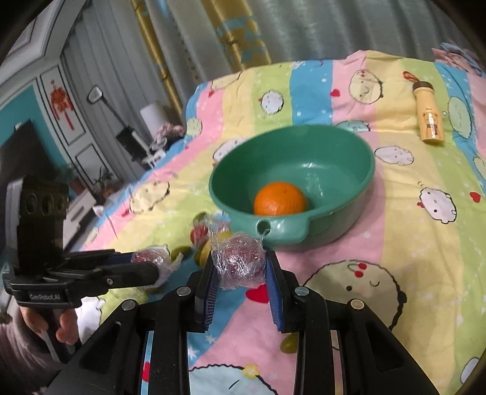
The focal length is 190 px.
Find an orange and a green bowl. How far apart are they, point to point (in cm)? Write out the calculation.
Orange: pixel (277, 198), depth ≈ 20.9 cm
Green bowl: pixel (330, 162), depth ≈ 27.1 cm
Offset in the image plane ≈ 11.9 cm
Depth offset = 27.1 - 20.9 = 6.2 cm
Straight-line distance = sqrt(offset in the image plane^2 + depth offset^2) = sqrt(11.9^2 + 6.2^2) = 13.4 cm
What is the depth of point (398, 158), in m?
0.240
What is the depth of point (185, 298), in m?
0.074
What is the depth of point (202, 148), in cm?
58.9
